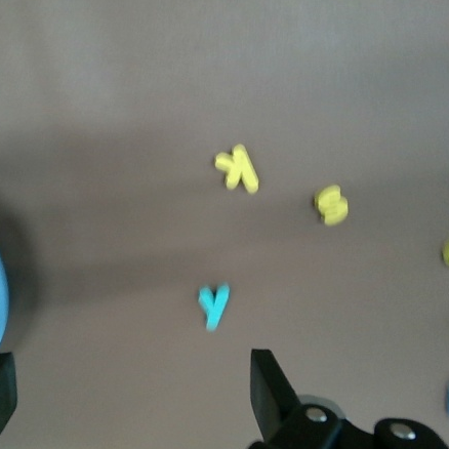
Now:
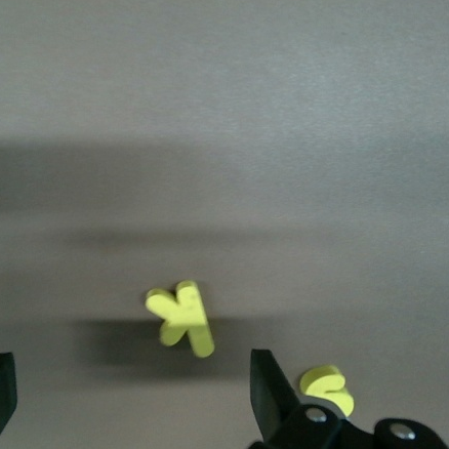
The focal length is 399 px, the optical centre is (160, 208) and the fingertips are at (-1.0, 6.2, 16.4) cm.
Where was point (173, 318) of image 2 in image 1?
[232, 171]
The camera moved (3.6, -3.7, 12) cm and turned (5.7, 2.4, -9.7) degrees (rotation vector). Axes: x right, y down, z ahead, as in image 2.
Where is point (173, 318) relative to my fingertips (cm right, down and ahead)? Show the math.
In image 1: (232, 171)
Lens distortion: small
Without the rotation = (232, 171) rotated by (-5.7, -2.4, 9.7) degrees = (217, 222)
Parallax in y = 222 − 318 = -96 px
Pixels from centre = 222 − 208 = 14 px
Depth = (focal length × move down − pixels from centre × move ahead) / parallax = (399 × (-3.7) − 14 × 12) / (-96) = (-1476.3 − 168) / (-96) = -1644.3 / (-96) = 17.1 cm
Right of the camera = (x − centre x) × depth / focal length = (173 − 160) × 17.1 / 399 = 0.6 cm
Down from the camera = (y − centre y) × depth / focal length = (318 − 208) × 17.1 / 399 = 4.7 cm
From the fingertips = (right, down, depth) − fingertips = (0.6, 4.7, 17.1) − (-1.0, 6.2, 16.4) = (1.6, -1.5, 0.7) cm
Between the fingers? maybe
